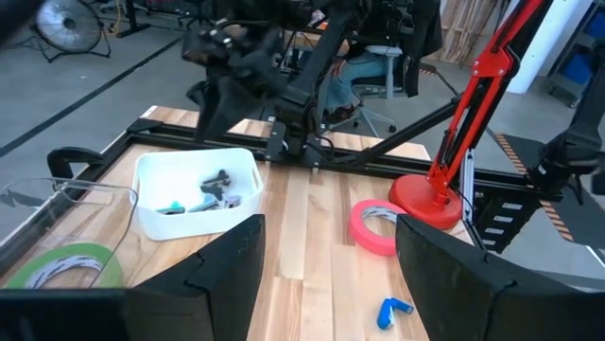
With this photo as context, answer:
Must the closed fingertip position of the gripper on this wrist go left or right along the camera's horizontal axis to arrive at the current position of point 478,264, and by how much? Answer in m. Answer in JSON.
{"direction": "right", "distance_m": 0.029}

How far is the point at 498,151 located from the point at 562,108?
2080 mm

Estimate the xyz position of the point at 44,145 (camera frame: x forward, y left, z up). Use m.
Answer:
(1.987, 1.704, 0.184)

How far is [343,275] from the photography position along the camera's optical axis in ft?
1.564

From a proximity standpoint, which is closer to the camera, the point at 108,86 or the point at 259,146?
the point at 259,146

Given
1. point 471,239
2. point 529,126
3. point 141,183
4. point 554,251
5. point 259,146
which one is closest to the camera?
point 141,183

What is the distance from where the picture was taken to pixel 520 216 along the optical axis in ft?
2.409

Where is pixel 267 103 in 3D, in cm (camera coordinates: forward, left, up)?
(42.7, 5.2, 9.7)

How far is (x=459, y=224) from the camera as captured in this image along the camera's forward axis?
2.009ft

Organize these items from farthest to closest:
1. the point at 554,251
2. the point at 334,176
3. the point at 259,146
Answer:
the point at 554,251 > the point at 259,146 > the point at 334,176

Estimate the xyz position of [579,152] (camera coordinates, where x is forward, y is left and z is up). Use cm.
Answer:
(63.0, -57.1, 4.5)

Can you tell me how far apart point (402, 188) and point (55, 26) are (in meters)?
3.924

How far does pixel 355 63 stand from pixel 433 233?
65.10 inches

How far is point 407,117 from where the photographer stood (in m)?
2.942

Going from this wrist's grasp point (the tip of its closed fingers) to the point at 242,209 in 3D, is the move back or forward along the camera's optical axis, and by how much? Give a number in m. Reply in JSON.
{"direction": "forward", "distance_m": 0.379}

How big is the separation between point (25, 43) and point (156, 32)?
150.8 centimetres

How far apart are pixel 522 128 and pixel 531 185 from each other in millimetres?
3114

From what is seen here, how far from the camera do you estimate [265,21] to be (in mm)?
401

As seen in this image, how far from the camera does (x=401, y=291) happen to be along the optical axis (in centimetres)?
46.7

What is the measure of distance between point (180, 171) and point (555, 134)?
3.969 meters

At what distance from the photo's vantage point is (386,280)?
479 millimetres

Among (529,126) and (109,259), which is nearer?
(109,259)

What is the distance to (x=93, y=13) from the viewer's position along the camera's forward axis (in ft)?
10.435

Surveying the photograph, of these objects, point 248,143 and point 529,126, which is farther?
point 529,126

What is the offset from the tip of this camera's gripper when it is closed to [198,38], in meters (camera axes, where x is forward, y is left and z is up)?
(0.251, 0.136, 0.179)

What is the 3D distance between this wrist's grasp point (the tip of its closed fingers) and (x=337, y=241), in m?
0.436

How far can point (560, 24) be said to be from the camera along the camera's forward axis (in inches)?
139.35
